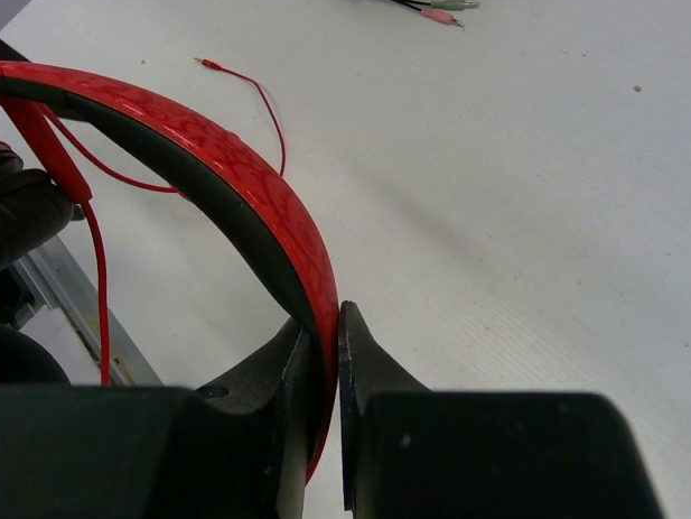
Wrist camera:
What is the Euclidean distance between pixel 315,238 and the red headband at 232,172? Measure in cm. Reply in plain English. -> Looks like 2.7 cm.
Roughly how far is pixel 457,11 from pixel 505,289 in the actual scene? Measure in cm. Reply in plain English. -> ~28.8 cm
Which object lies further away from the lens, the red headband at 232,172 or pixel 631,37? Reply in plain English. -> It's pixel 631,37.
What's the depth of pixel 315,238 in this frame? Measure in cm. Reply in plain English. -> Its depth is about 11.7 cm.
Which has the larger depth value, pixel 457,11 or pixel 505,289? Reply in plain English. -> Looks like pixel 457,11.
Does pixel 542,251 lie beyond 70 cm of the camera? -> no
